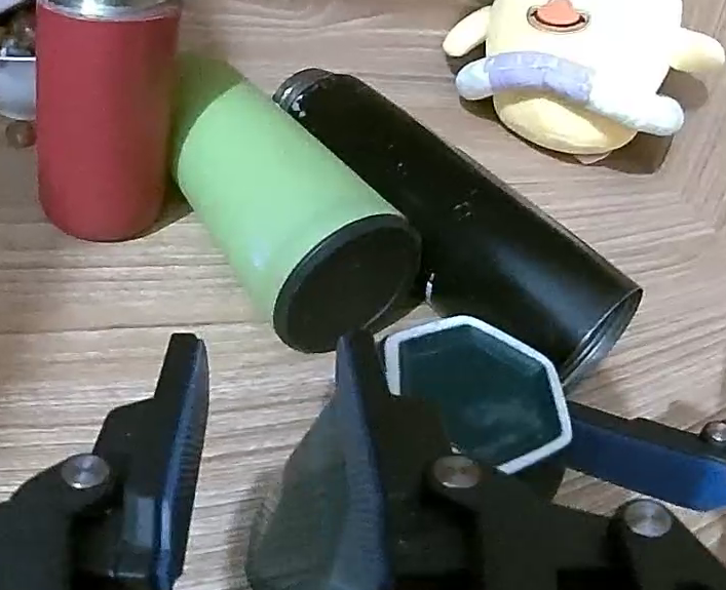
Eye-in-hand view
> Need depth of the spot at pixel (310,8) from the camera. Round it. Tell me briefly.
I'd estimate 17 inches.
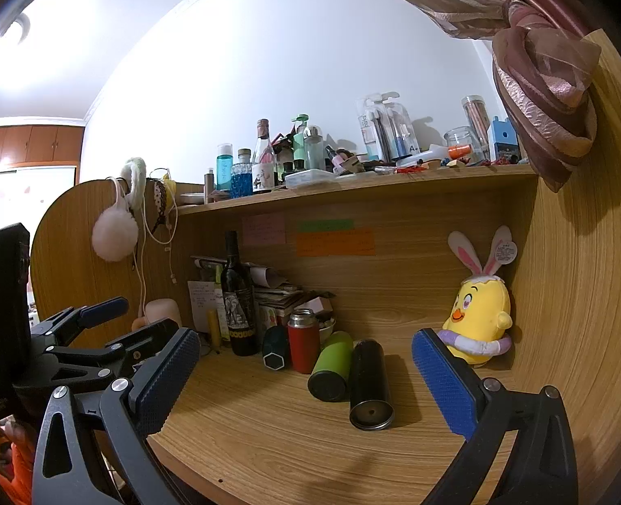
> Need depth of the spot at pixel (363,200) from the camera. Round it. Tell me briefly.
I'd estimate 22 inches.
